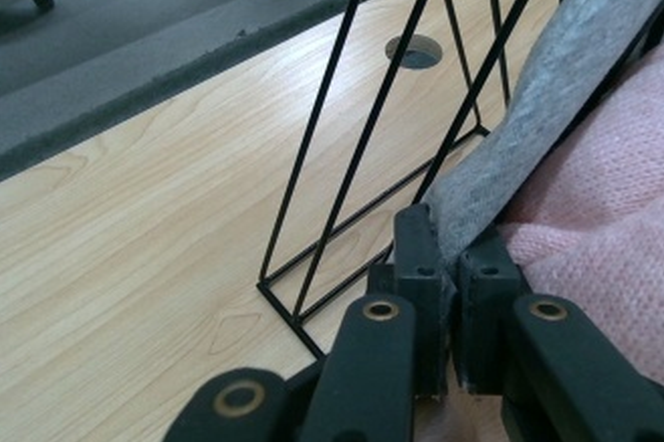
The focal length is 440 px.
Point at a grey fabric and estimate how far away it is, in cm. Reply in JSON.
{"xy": [606, 9], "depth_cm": 7.9}
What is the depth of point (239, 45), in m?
1.299
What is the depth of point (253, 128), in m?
0.313
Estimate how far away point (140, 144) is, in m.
0.300
